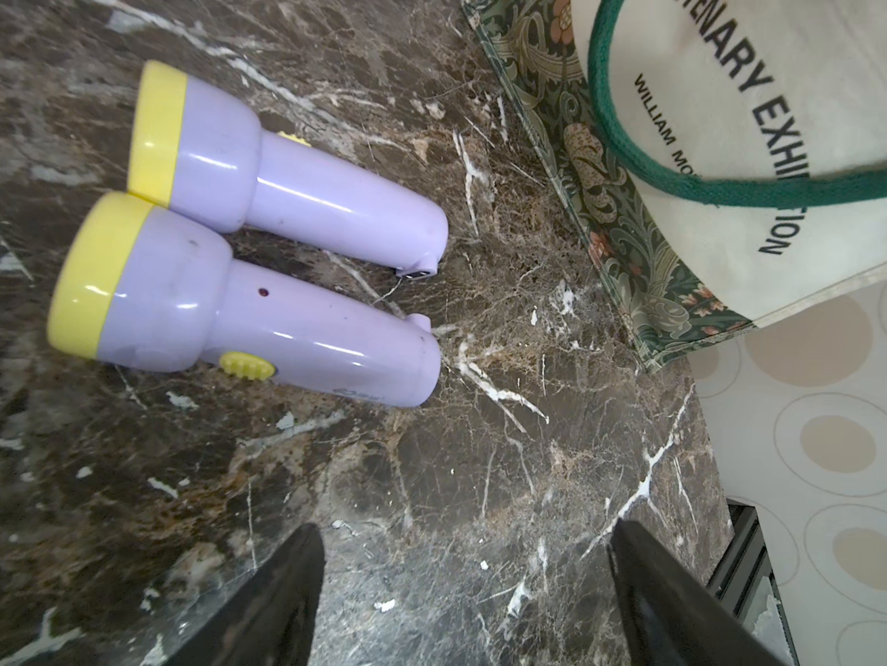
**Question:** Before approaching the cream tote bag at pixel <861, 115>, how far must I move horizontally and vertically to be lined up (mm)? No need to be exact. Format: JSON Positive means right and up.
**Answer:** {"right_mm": 173, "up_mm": 94}

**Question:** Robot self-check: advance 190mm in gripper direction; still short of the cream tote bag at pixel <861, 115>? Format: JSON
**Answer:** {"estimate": false}

